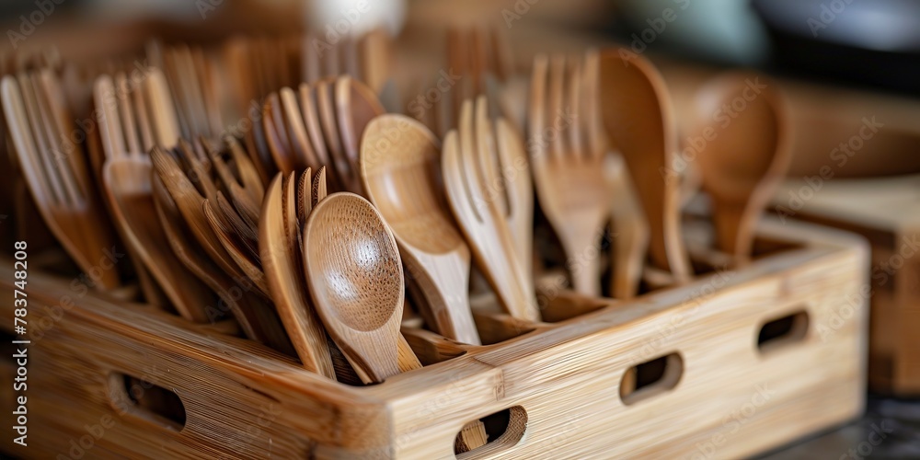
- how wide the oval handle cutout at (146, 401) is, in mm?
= 13
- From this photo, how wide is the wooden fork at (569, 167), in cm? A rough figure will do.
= 3
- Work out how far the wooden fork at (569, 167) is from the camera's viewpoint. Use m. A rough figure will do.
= 0.57
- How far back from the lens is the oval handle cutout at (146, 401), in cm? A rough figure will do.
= 51
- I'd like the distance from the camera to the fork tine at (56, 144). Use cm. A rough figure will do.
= 54
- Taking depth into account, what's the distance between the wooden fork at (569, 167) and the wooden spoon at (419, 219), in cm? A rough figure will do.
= 9
